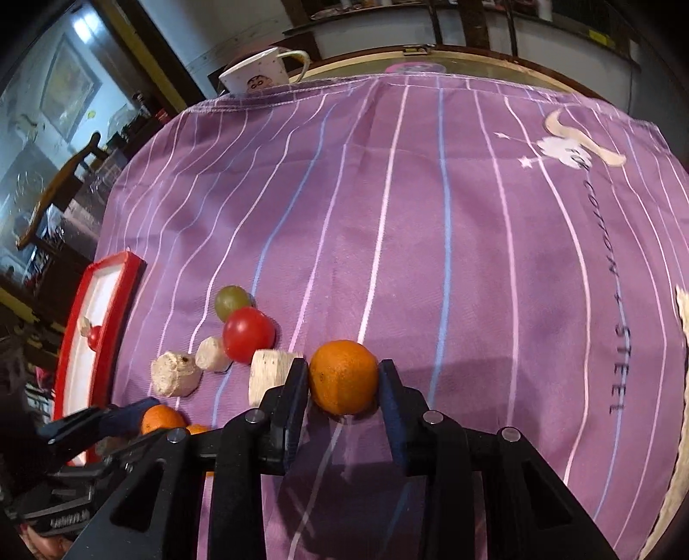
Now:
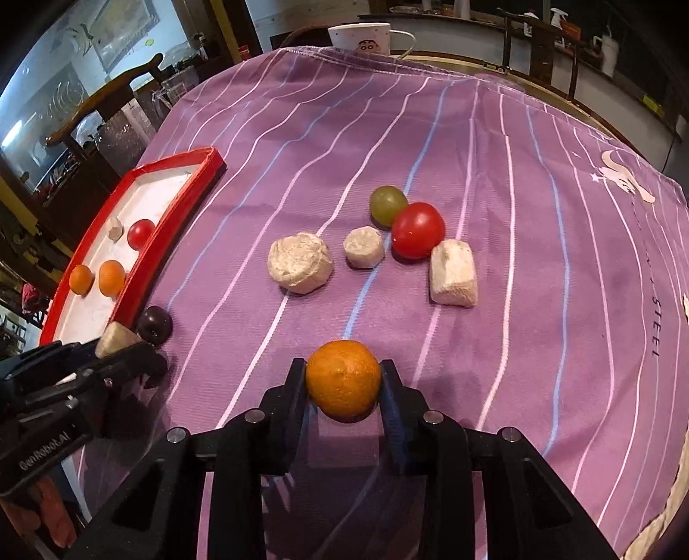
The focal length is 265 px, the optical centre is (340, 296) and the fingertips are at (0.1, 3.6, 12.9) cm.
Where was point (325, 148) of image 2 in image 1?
[207, 232]
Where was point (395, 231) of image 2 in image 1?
[224, 342]
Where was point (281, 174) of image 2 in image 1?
[174, 272]
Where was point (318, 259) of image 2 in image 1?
[175, 376]
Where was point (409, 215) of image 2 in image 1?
[232, 323]
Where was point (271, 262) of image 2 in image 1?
[152, 379]
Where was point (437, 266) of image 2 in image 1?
[251, 379]
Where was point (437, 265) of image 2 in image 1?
[251, 378]
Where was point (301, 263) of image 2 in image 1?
[165, 381]
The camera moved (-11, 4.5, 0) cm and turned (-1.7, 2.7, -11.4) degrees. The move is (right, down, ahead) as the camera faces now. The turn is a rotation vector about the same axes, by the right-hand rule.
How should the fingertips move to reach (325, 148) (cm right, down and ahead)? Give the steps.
Same point in image 1: (207, 232)
Lens distortion: too large to triangulate
Estimated depth: about 21.9 cm
Right of the camera: about -1.3 cm
Down from the camera: about -13.9 cm
Offset = (right, down, depth) - fingertips = (-1.3, -13.9, 21.9) - (0.1, 3.6, 12.9) = (-1.4, -17.5, 9.0) cm
Between the fingers? no
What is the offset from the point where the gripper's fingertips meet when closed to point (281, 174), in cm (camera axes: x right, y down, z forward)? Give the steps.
Same point in image 1: (174, 272)
Lens distortion: too large to triangulate
Estimated depth: about 21.1 cm
Right of the camera: about -5.1 cm
Down from the camera: about -10.8 cm
Offset = (right, down, depth) - fingertips = (-5.1, -10.8, 21.1) - (0.1, 3.6, 12.9) = (-5.2, -14.4, 8.2) cm
Between the fingers? no
